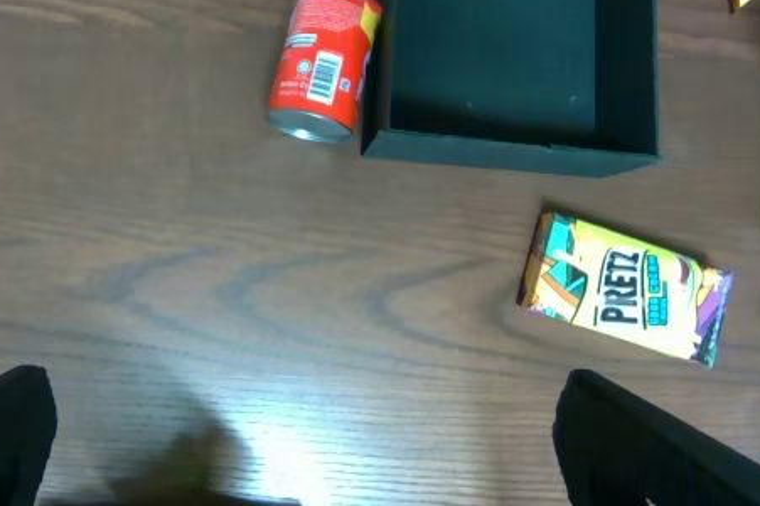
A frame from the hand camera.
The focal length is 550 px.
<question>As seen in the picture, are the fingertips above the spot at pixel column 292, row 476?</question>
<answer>Yes.</answer>
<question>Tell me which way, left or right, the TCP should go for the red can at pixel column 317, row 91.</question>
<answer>The red can at pixel column 317, row 91? right.</answer>
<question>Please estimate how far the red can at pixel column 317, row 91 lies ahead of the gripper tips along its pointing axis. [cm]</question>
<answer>Approx. 30.8cm.</answer>
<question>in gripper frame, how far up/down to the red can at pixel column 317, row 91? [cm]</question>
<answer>It's 2.7cm down in the gripper's frame.</answer>
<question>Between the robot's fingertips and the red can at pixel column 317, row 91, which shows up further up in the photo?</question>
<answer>The red can at pixel column 317, row 91 is further up in the photo.</answer>
